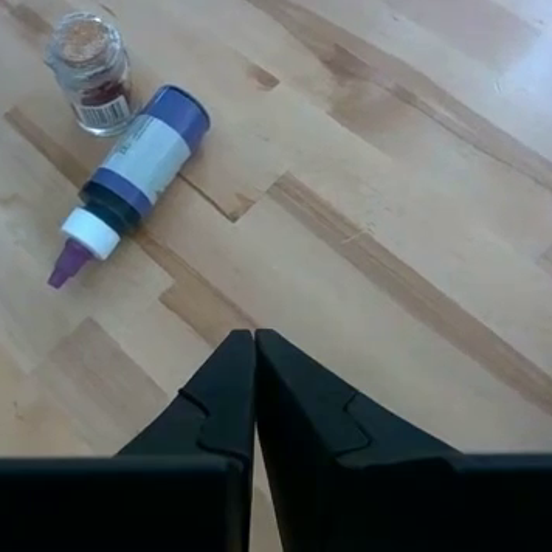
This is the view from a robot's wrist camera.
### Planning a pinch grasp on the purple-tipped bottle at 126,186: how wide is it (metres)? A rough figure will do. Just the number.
0.03

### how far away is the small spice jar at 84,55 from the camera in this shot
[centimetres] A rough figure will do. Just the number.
25

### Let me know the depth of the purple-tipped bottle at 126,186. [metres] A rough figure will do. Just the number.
0.25

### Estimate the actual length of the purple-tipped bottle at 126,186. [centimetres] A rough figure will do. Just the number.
12

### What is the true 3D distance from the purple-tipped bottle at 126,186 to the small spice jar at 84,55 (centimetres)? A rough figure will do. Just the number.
7

